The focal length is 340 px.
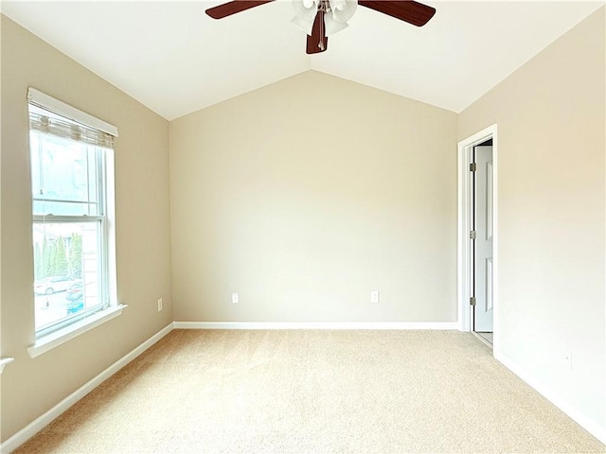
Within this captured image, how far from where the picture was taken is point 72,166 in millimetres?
2393

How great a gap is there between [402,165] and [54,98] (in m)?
3.10

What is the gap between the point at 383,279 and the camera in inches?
149

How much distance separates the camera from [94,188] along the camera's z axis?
8.62 feet

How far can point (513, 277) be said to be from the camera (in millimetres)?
2699

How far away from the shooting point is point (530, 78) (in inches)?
95.8

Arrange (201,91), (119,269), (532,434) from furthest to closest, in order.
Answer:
(201,91) > (119,269) > (532,434)

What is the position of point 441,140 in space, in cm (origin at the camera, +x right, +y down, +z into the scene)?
(152, -95, 373)

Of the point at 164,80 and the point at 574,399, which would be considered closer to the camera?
the point at 574,399

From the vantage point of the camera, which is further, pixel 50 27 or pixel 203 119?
pixel 203 119

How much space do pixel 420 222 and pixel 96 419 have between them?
3.29 meters

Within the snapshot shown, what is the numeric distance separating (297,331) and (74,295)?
2.14m

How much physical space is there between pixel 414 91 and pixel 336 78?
2.78ft

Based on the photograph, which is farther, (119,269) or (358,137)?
(358,137)

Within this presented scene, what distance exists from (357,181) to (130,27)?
2.44 meters

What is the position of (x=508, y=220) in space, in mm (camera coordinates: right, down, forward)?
(1662, -50, 2750)

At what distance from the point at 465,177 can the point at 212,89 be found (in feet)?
9.15

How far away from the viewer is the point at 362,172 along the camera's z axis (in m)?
3.75

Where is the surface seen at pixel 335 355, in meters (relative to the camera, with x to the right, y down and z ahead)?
(0.30, 1.16, 3.09)

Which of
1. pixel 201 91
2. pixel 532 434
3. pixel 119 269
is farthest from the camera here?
pixel 201 91

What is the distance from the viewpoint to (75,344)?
7.58 feet

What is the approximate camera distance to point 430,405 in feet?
7.39

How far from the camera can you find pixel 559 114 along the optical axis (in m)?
2.15
